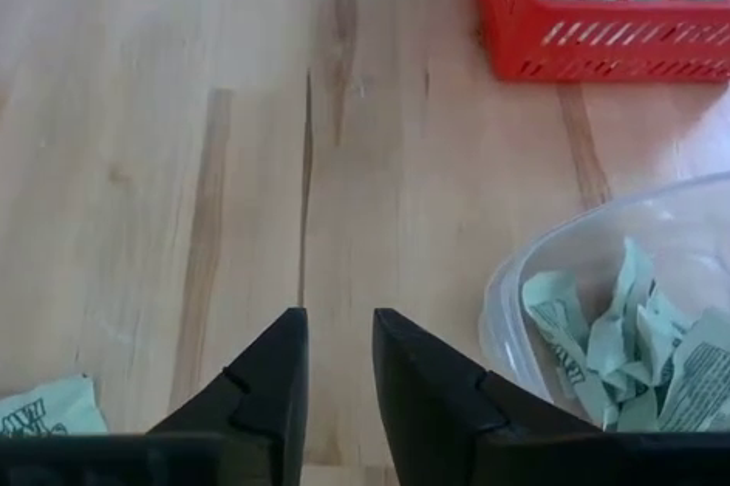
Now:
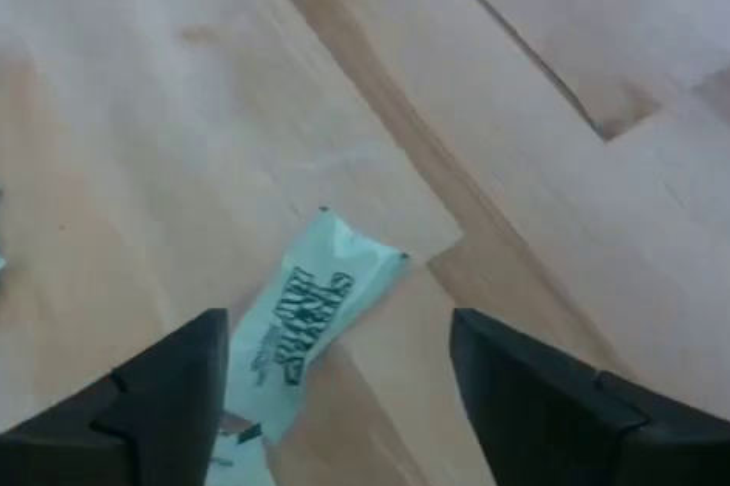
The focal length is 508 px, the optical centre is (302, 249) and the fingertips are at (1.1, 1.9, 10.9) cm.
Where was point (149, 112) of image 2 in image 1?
[47, 206]
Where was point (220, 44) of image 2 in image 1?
[130, 196]
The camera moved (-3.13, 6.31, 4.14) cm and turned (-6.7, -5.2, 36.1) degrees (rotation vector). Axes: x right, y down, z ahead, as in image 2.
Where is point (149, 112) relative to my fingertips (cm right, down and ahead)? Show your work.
Match in image 1: (47, 206)
Lens distortion: small
Corrected for the turn = (47, 206) rotated by (6.7, 5.2, -36.1) degrees = (105, 292)
Shift in y = 292 - 112 = 180 px
Pixels from centre = 292 - 249 = 43 px
Depth = (focal length * move down - pixels from centre * move ahead) / shift = (508 * 6.31 - 43 * 4.14) / 180 = (3205.48 - 178.02) / 180 = 3027.46 / 180 = 16.8 cm
Right of the camera = (x - centre x) * depth / focal length = (149 - 302) * 16.8 / 508 = -5.1 cm
Down from the camera = (y - centre y) * depth / focal length = (112 - 249) * 16.8 / 508 = -4.5 cm
From the fingertips = (right, down, depth) - fingertips = (-5.1, -4.5, 16.8) - (1.1, 1.9, 10.9) = (-6.2, -6.4, 5.9) cm
Is that point where the fingertips would close? no
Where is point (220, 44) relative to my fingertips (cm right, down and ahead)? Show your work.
Match in image 1: (130, 196)
Lens distortion: small
Corrected for the turn = (130, 196) rotated by (6.7, 5.2, -36.1) degrees = (160, 237)
Shift in y = 237 - 44 = 193 px
Pixels from centre = 237 - 249 = -12 px
Depth = (focal length * move down - pixels from centre * move ahead) / shift = (508 * 6.31 - (-12) * 4.14) / 193 = (3205.48 - (-49.68)) / 193 = 3255.16 / 193 = 16.9 cm
Right of the camera = (x - centre x) * depth / focal length = (220 - 302) * 16.9 / 508 = -2.7 cm
Down from the camera = (y - centre y) * depth / focal length = (44 - 249) * 16.9 / 508 = -6.8 cm
From the fingertips = (right, down, depth) - fingertips = (-2.7, -6.8, 16.9) - (1.1, 1.9, 10.9) = (-3.8, -8.7, 6.0) cm
Is that point where the fingertips would close? no
